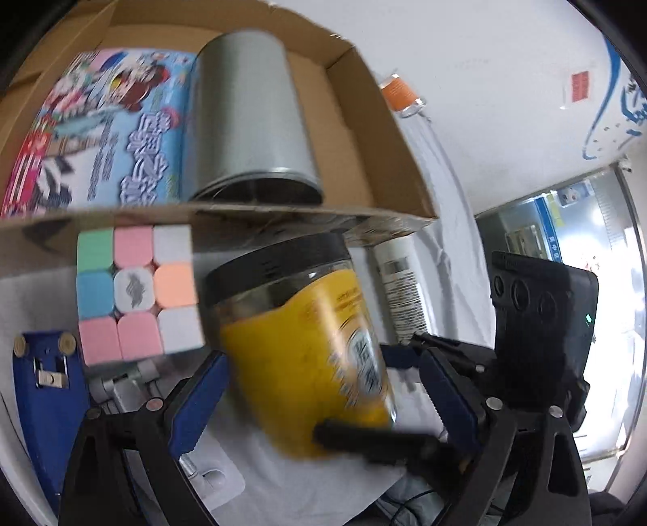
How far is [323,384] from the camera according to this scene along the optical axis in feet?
0.34

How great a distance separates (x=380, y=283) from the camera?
0.761 ft

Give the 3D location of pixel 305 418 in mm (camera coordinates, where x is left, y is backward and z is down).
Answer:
(9, -102, 66)

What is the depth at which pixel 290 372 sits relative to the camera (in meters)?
0.10

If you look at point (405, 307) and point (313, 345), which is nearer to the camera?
point (313, 345)

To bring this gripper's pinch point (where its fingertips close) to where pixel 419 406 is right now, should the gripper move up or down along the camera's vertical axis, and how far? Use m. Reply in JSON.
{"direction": "down", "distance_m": 0.108}

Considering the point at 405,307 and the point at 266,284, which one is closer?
the point at 266,284

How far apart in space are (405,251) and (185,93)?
24.1 centimetres

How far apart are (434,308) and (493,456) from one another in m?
0.26

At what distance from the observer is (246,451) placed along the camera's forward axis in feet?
0.39

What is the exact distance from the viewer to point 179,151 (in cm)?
13.0

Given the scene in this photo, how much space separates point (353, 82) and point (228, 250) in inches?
9.63

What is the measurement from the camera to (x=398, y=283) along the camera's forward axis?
0.22 m

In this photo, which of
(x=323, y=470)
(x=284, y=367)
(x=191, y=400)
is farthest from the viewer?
(x=323, y=470)

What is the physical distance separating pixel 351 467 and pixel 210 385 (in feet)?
0.50

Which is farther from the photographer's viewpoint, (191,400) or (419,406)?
(419,406)

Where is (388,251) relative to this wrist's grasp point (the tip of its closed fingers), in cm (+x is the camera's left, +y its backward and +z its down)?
(-5.9, -9.4, -5.8)

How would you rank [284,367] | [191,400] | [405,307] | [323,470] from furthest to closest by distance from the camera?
[405,307] > [323,470] > [284,367] > [191,400]

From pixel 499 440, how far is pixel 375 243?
7.69 inches

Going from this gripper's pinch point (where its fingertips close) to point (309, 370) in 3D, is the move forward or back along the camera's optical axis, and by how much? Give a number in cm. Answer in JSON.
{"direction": "back", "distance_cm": 2.8}

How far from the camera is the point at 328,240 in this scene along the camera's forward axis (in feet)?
0.39

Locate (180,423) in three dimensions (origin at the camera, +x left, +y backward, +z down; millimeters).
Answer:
(46, -60, 47)

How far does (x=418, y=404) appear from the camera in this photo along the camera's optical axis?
0.756 feet

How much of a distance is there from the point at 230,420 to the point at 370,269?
6.73 inches

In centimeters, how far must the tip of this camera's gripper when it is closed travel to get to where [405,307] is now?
11.8

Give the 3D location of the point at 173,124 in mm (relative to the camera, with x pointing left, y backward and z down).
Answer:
(109, -129, -110)

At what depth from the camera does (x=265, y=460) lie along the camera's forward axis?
0.12 metres
